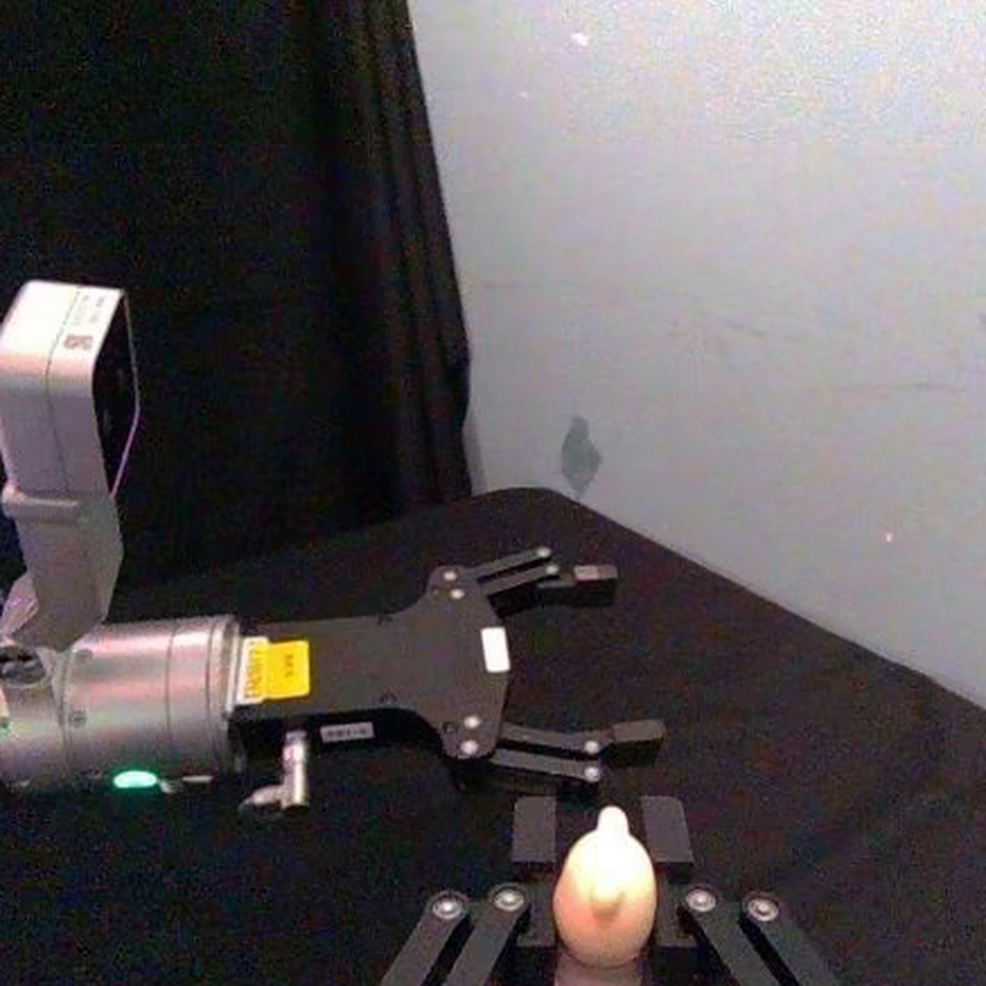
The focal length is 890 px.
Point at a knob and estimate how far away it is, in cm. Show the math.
Pixel: (605, 887)
Edge pixels: (559, 877), (658, 897)
Span in the image = sqrt((658 - 559)^2 + (897 - 877)^2) = 101 px
Physical span: about 1.5 cm
Depth = focal length * physical span / span in the image = 890 * 1.5 / 101 = 13.2 cm
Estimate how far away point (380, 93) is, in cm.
83.0
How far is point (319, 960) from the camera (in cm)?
36.6
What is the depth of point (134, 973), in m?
0.363
